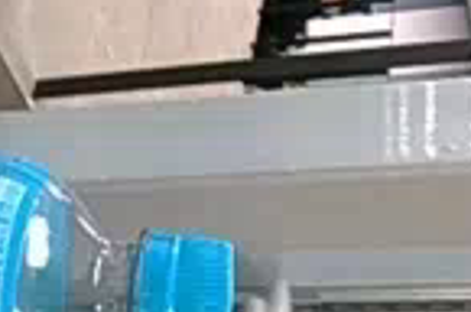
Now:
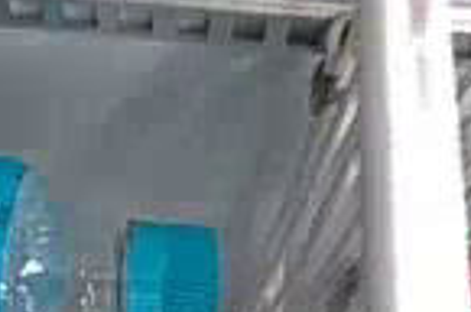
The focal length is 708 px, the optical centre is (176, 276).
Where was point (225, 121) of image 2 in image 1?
out of view
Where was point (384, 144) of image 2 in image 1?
out of view
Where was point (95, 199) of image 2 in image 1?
out of view
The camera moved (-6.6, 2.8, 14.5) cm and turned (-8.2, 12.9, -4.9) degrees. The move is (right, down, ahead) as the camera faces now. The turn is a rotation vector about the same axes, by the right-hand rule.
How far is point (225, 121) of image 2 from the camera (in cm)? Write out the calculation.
In image 1: out of view, so can't triangulate
Estimated depth: about 21.8 cm
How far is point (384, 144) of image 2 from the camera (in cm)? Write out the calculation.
In image 1: out of view, so can't triangulate
Estimated depth: about 11.0 cm
